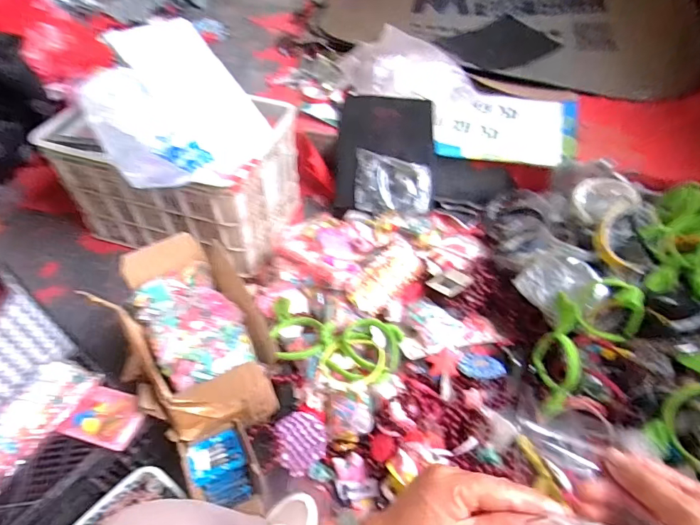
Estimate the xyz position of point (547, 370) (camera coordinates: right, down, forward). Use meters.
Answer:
(0.423, 0.232, 0.900)

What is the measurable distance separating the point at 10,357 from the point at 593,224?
44.97 inches

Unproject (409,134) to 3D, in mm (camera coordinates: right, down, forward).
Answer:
(196, -421, 1385)

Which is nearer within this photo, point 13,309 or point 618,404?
point 13,309

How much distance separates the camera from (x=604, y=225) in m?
0.923

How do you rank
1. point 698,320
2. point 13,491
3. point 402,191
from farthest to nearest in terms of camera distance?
point 402,191, point 698,320, point 13,491

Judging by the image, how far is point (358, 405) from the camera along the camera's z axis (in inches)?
31.52

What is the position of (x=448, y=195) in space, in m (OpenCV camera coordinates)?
(0.304, -0.207, 1.296)

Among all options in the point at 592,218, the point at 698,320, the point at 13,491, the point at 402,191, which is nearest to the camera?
the point at 13,491

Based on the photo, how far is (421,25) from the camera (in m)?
1.686

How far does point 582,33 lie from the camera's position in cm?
176.9

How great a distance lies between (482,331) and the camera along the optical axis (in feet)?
3.251

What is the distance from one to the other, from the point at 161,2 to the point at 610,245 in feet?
6.338

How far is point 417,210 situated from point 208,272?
0.583m

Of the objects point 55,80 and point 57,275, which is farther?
point 55,80

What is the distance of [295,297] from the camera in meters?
1.007

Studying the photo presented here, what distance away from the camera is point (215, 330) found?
2.254ft

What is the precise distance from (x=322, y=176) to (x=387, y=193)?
8.68 inches

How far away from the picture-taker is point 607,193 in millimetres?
1059

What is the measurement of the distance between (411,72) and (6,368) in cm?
123.8

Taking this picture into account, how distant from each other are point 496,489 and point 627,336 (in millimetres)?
759

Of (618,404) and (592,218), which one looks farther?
(592,218)

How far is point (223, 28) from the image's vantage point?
5.366ft
